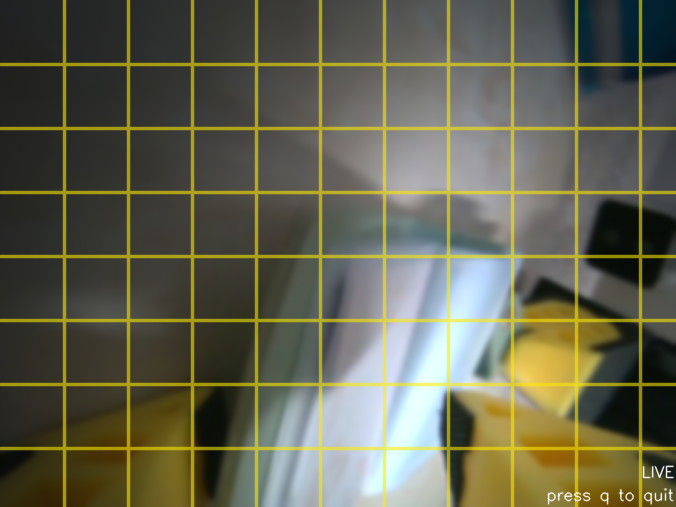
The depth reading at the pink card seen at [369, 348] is four inches.
